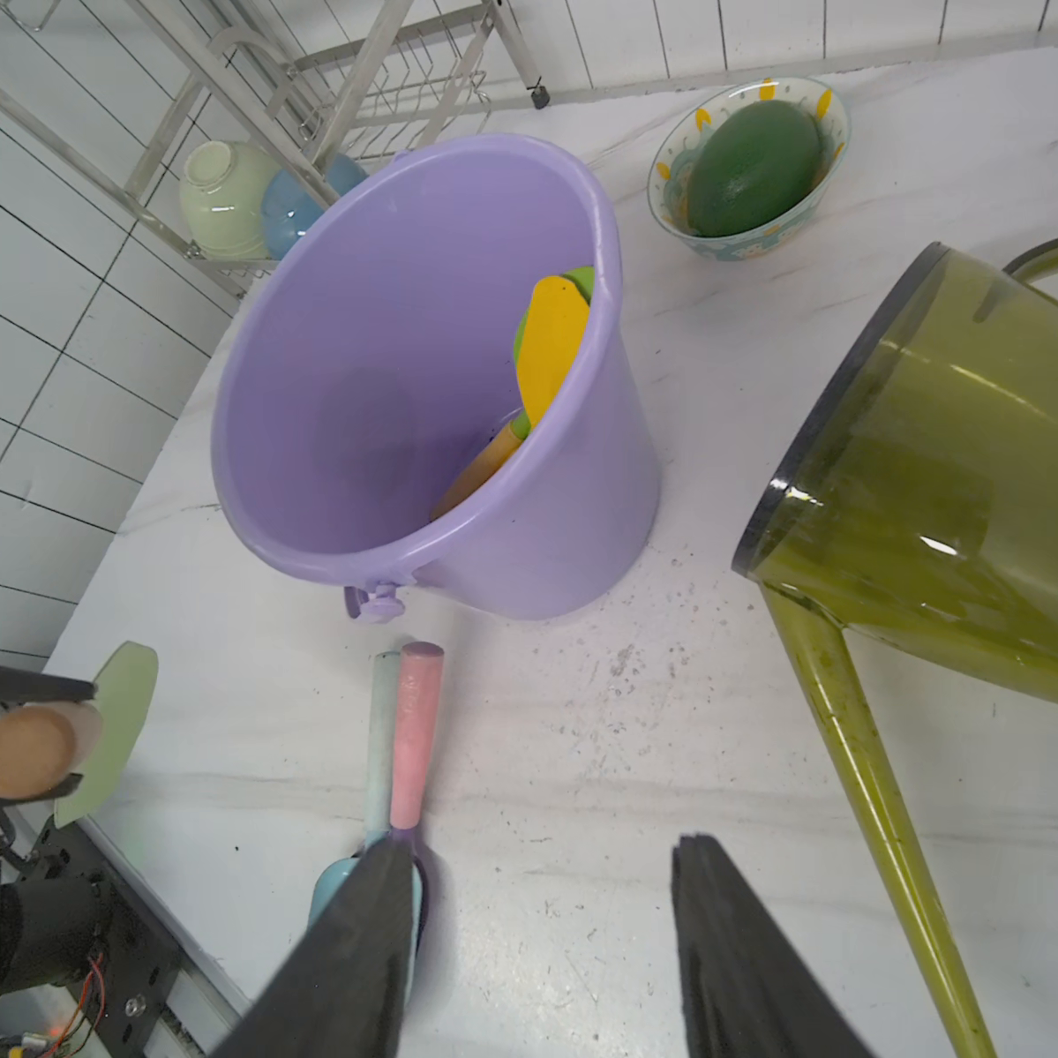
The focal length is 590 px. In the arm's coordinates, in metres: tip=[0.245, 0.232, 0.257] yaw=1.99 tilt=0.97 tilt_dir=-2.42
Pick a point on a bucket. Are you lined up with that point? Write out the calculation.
Bucket: at (546, 558)
Spot straight below the gripper: (738, 846)
Error right in the picture ≈ -0.058 m
Error up in the picture ≈ 0.112 m
Picture right, in the arm's axes = (cos(yaw), sin(yaw)) = (cos(1.99), sin(1.99)) = (-0.407, 0.913)
Picture up, in the arm's axes = (-sin(yaw), cos(yaw)) = (-0.913, -0.407)
Move = error right × picture right + error up × picture up = -0.058 × (-0.407, 0.913) + 0.112 × (-0.913, -0.407) = (-0.079, -0.099) m
Goal = tip + move = (0.245, 0.232) + (-0.079, -0.099) = (0.166, 0.133) m
Length of the move = √((-0.079)² + (-0.099)²) = 0.127 m
Lined up (within 0.02 m)? 0.127 ≥ 0.02, so no
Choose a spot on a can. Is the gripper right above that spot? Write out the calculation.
Can: at (1023, 513)
Spot straight below the gripper: (738, 846)
Error right in the picture ≈ 0.125 m
Error up in the picture ≈ 0.104 m
Picture right, in the arm's axes = (cos(yaw), sin(yaw)) = (cos(1.99), sin(1.99)) = (-0.407, 0.913)
Picture up, in the arm's axes = (-sin(yaw), cos(yaw)) = (-0.913, -0.407)
Move = error right × picture right + error up × picture up = 0.125 × (-0.407, 0.913) + 0.104 × (-0.913, -0.407) = (-0.146, 0.072) m
Goal = tip + move = (0.245, 0.232) + (-0.146, 0.072) = (0.099, 0.304) m
Length of the move = √((-0.146)² + 0.072²) = 0.163 m
Lined up (within 0.02 m)? 0.163 ≥ 0.02, so no
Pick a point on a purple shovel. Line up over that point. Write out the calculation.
Purple shovel: at (418, 734)
Spot straight below the gripper: (738, 846)
Error right in the picture ≈ -0.172 m
Error up in the picture ≈ 0.053 m
Picture right, in the arm's axes = (cos(yaw), sin(yaw)) = (cos(1.99), sin(1.99)) = (-0.407, 0.913)
Picture up, in the arm's axes = (-sin(yaw), cos(yaw)) = (-0.913, -0.407)
Move = error right × picture right + error up × picture up = -0.172 × (-0.407, 0.913) + 0.053 × (-0.913, -0.407) = (0.022, -0.179) m
Goal = tip + move = (0.245, 0.232) + (0.022, -0.179) = (0.267, 0.053) m
Length of the move = √(0.022² + (-0.179)²) = 0.180 m
Already lined up (within 0.02 m)? 0.180 ≥ 0.02, so no
